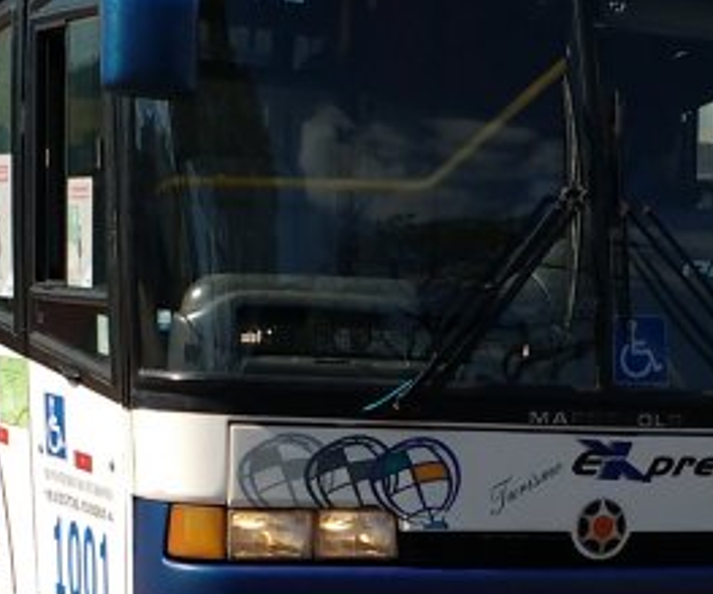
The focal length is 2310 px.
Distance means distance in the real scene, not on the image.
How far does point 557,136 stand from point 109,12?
156cm

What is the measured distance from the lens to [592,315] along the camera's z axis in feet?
21.9

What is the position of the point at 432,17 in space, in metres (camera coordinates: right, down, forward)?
(0.22, -0.82, 6.72)

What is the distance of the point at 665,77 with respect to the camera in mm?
6986

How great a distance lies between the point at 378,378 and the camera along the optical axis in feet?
21.0

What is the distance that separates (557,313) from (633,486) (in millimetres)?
564

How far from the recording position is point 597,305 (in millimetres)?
6682

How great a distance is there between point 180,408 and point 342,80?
1059mm

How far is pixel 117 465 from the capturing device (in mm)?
6445

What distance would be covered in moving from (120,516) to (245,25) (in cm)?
141

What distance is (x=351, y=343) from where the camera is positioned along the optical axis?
6.41 metres

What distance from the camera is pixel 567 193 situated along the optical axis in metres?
6.70

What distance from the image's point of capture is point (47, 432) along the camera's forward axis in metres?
7.03

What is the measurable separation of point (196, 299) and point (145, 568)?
754 mm

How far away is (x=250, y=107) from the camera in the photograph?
6418 millimetres

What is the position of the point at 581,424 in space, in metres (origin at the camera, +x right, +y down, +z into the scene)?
(0.64, 0.36, 6.63)

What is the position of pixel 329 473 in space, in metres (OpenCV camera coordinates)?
(-0.08, 0.48, 6.36)

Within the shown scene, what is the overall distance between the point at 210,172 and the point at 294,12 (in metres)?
0.55
